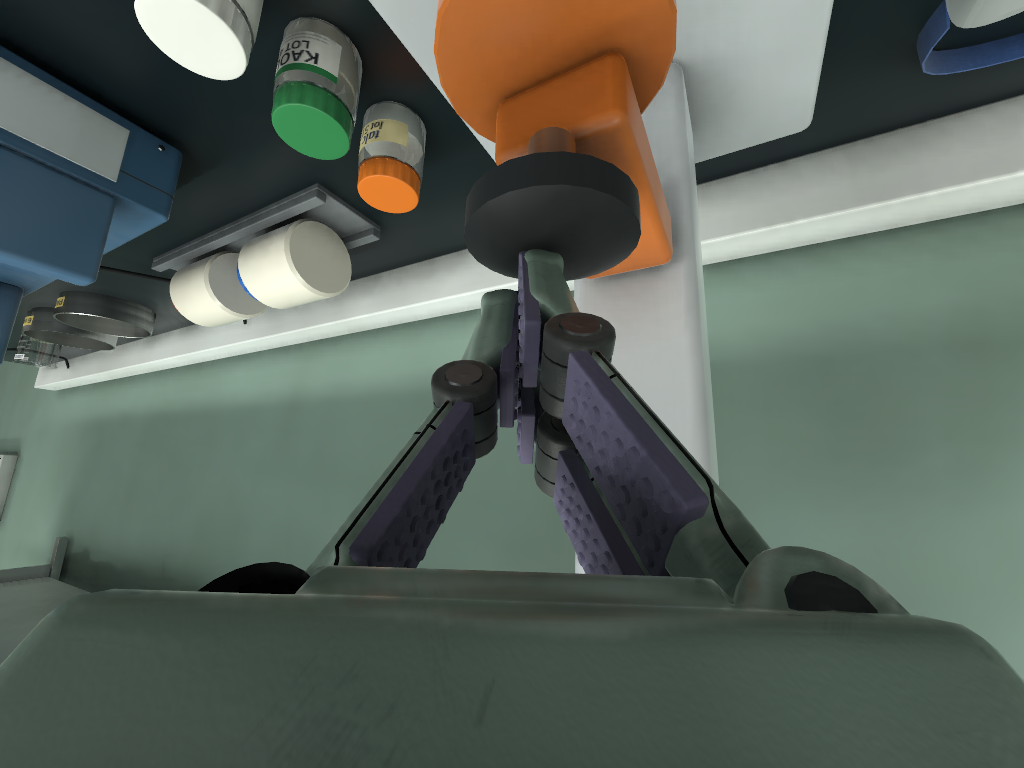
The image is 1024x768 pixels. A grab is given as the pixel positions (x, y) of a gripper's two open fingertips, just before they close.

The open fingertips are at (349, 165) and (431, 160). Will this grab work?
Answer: Yes

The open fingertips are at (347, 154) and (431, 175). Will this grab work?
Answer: Yes

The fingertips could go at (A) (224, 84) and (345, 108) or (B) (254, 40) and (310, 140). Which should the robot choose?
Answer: B

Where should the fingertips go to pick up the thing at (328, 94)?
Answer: [[259, 74], [369, 121]]

